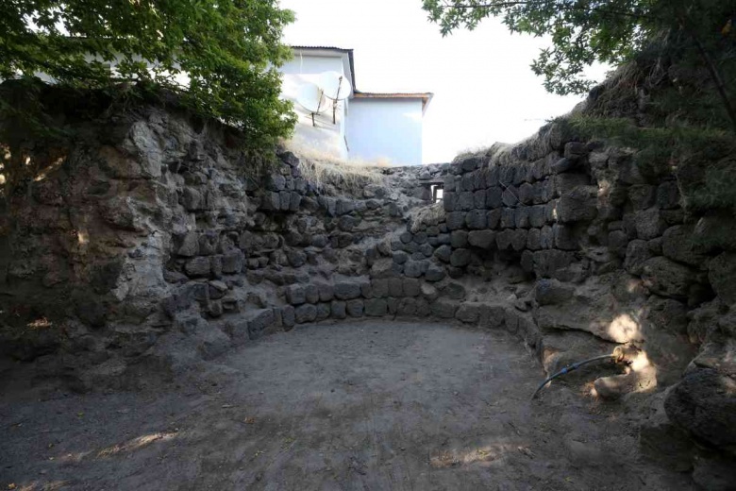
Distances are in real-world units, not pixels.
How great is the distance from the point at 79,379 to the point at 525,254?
567 centimetres

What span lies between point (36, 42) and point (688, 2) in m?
4.92

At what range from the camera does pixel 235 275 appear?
5.87 metres

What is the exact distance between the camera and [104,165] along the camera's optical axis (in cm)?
432

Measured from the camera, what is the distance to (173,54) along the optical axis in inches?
178

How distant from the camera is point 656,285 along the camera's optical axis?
127 inches

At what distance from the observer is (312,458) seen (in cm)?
281

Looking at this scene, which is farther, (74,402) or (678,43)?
(74,402)

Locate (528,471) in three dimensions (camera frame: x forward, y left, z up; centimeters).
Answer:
(260, -105, -147)

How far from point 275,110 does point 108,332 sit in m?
3.57

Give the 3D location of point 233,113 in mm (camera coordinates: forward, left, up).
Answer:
(5430, 1832, 1793)

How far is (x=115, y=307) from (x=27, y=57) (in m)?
2.47

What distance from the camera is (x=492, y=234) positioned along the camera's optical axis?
6.60 m

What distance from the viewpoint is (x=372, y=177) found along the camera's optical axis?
26.5 ft

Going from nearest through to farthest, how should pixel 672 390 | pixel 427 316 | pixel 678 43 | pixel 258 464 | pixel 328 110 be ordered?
pixel 678 43 → pixel 672 390 → pixel 258 464 → pixel 427 316 → pixel 328 110

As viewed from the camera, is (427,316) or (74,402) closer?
(74,402)

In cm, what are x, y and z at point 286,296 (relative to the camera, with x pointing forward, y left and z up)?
(648, 133, -82)

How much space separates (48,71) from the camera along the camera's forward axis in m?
4.08

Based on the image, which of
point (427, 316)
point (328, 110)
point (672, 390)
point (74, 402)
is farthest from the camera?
point (328, 110)

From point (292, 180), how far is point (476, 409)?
4.73 meters

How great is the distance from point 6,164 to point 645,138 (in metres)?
5.62

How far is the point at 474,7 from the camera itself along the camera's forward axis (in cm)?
306
